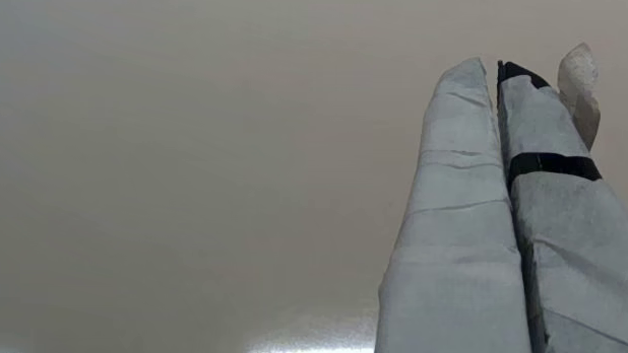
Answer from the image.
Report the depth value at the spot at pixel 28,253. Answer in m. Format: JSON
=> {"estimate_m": 0.274}
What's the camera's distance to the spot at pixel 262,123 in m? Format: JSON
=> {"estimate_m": 0.283}
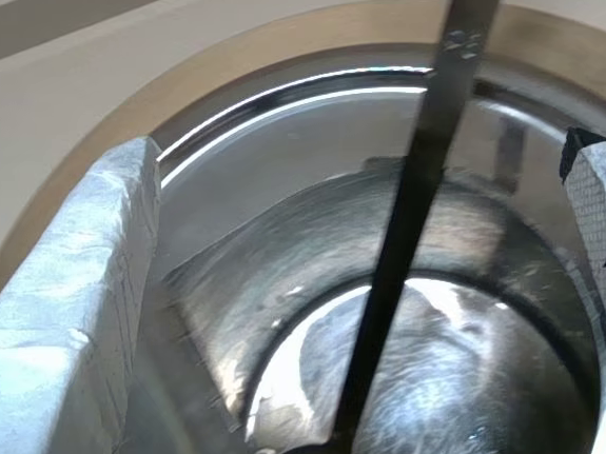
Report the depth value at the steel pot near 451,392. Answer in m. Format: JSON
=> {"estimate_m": 0.215}
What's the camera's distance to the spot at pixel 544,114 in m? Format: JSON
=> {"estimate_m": 0.238}
